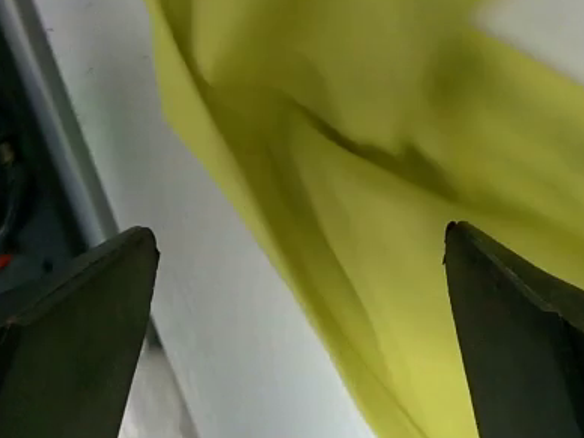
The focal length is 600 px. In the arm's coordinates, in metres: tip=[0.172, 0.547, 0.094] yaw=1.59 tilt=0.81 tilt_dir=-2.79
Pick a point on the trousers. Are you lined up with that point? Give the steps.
Trousers: pixel (333, 23)
Going straight down, the gripper lands at: (355, 201)
Gap right in the image ≈ -0.007 m
Gap up in the image ≈ 0.057 m
Image right, in the arm's axes = (cos(yaw), sin(yaw)) = (cos(1.59), sin(1.59)) = (-0.019, 1.000)
Image up, in the arm's axes = (-sin(yaw), cos(yaw)) = (-1.000, -0.019)
Move = gap right × image right + gap up × image up = -0.007 × (-0.019, 1.000) + 0.057 × (-1.000, -0.019) = (-0.057, -0.008) m
Goal = tip + move = (0.172, 0.547) + (-0.057, -0.008) = (0.115, 0.539) m
Distance to move = √((-0.057)² + (-0.008)²) = 0.058 m
Lined up (within 0.02 m)? 0.058 ≥ 0.02, so no
